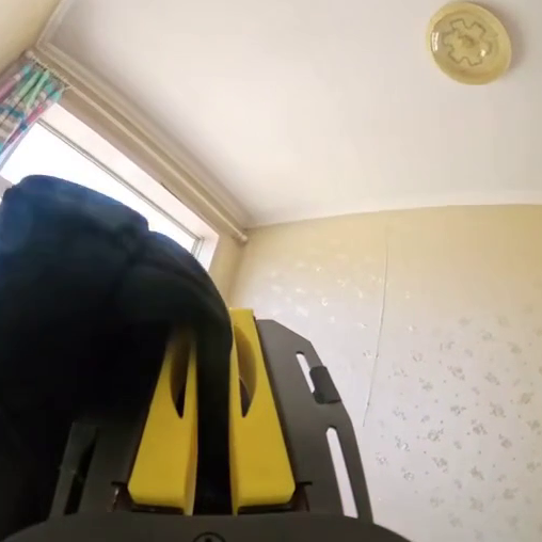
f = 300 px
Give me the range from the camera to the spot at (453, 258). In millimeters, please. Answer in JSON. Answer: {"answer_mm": 1950}
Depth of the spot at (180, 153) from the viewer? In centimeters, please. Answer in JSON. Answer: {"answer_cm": 234.1}
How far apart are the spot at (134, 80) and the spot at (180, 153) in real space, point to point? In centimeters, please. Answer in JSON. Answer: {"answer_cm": 70.5}
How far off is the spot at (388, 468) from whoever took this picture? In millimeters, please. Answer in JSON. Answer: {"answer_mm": 1508}
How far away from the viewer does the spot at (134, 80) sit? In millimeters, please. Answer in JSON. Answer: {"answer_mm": 1807}
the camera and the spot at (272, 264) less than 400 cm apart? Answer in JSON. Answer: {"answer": true}
